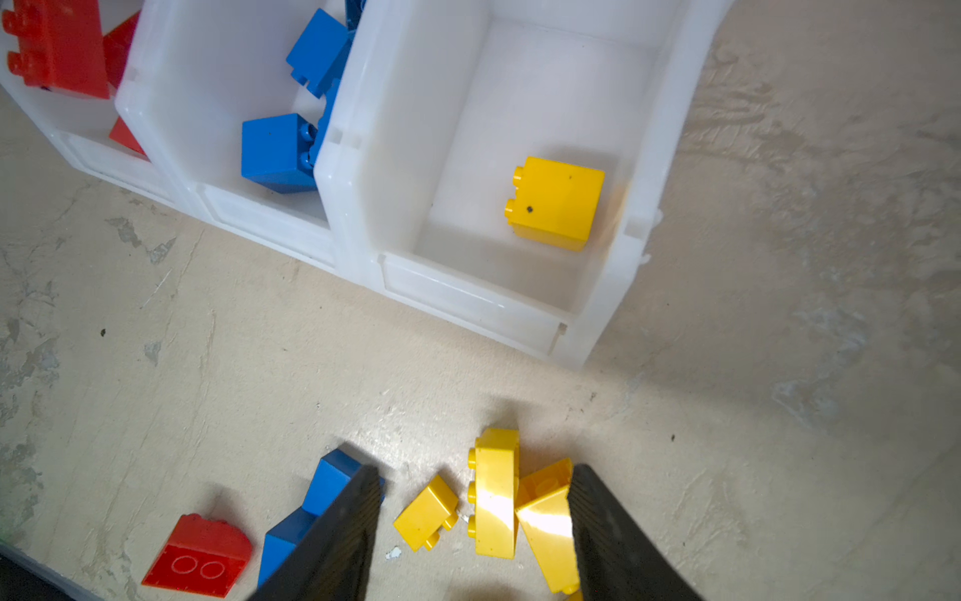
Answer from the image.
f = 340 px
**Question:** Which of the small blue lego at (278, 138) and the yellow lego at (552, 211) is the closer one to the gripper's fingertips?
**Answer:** the yellow lego

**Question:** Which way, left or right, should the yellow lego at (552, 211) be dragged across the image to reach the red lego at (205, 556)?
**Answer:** left

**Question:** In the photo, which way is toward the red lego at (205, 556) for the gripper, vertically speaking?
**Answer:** down

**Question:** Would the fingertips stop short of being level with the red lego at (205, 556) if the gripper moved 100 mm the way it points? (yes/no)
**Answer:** no

